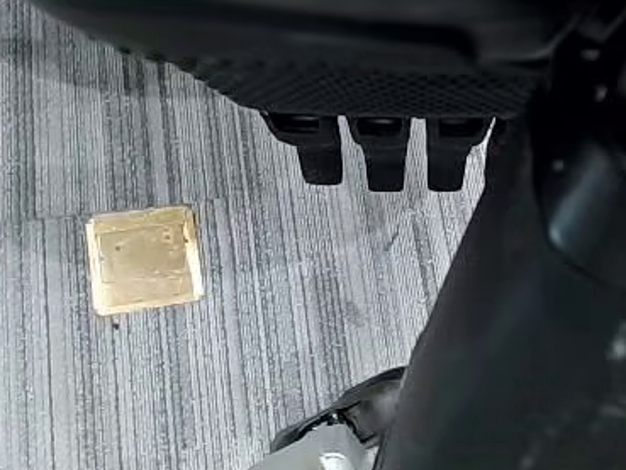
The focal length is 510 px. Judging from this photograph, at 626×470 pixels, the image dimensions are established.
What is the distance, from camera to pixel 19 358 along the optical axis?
63.6cm

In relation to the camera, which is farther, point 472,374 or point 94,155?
point 94,155

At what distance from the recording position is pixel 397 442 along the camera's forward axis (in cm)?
7.4

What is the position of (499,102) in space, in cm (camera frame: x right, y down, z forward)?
(2.7, -1.9, 7.2)

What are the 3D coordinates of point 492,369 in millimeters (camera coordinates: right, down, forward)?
(21, 16, 56)

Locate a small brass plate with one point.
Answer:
(141, 260)

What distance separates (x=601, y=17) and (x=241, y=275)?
0.613 meters

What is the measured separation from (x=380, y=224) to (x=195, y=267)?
225 mm

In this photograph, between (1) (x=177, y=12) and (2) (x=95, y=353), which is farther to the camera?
(2) (x=95, y=353)

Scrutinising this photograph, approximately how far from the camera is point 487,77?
0.064 m

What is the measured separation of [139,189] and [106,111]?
4.24 inches

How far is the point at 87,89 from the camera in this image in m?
0.711

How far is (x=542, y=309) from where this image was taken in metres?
0.049

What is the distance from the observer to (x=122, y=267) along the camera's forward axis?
656 mm

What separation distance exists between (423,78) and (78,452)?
65.0cm

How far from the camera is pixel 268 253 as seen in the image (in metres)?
0.650

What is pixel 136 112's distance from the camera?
70.1 cm

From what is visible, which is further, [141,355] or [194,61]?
[141,355]
